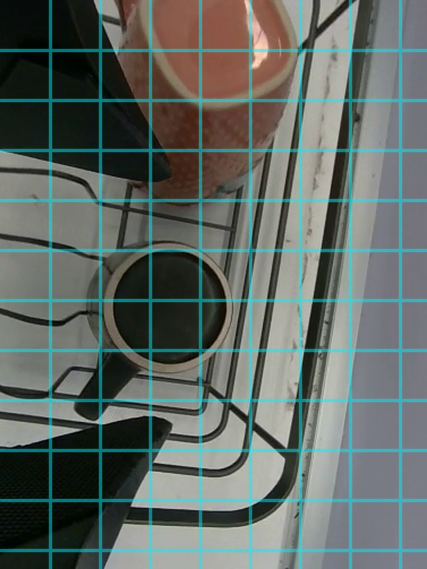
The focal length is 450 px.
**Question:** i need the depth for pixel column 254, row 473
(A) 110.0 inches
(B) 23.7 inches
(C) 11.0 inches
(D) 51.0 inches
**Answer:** C

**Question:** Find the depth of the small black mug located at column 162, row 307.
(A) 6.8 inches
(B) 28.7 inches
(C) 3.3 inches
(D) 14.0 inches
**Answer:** A

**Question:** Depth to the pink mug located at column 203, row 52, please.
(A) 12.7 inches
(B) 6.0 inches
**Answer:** B

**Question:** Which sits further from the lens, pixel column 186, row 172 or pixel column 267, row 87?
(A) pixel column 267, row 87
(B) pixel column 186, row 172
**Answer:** B

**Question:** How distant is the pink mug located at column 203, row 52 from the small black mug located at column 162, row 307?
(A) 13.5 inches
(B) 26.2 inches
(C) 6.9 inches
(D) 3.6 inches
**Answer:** D

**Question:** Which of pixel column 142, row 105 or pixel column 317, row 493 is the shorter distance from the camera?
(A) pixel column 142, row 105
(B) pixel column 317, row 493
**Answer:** A

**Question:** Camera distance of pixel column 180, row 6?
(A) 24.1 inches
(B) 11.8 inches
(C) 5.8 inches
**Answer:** C

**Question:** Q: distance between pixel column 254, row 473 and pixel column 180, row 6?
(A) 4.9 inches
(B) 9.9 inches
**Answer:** B

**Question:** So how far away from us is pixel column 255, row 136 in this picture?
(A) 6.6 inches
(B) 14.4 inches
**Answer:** A

